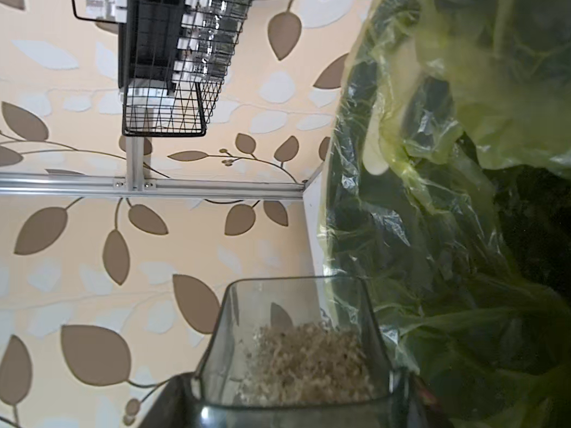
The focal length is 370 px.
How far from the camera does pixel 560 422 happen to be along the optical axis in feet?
0.57

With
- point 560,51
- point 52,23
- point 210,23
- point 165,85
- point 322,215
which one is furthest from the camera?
point 52,23

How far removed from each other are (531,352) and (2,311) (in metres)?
0.87

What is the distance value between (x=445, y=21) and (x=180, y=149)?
2.108 ft

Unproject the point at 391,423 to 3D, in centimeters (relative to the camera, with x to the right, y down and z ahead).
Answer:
(2.4, 4.4, 8.4)

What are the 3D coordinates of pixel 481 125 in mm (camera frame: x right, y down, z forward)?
(77, -32, 139)

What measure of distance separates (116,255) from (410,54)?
79.4 cm

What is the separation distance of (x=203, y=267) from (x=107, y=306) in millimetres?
208

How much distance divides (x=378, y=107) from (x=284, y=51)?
375 millimetres

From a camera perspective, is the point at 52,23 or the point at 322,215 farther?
the point at 52,23

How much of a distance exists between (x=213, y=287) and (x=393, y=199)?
68.9 centimetres

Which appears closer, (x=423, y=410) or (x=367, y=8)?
(x=423, y=410)

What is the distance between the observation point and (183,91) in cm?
35.8

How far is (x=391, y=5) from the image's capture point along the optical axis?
166 millimetres

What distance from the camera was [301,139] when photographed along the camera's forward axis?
0.72 metres

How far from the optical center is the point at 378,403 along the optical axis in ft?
0.28

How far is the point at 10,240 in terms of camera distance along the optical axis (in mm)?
775

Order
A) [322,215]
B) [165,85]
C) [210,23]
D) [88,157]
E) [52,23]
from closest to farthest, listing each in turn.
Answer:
1. [322,215]
2. [210,23]
3. [165,85]
4. [52,23]
5. [88,157]

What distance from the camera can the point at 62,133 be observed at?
669mm

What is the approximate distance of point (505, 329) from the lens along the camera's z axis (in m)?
0.19

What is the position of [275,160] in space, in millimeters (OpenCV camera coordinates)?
(-18, -109, 775)

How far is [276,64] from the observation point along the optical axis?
0.55 metres

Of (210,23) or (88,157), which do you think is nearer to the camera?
(210,23)
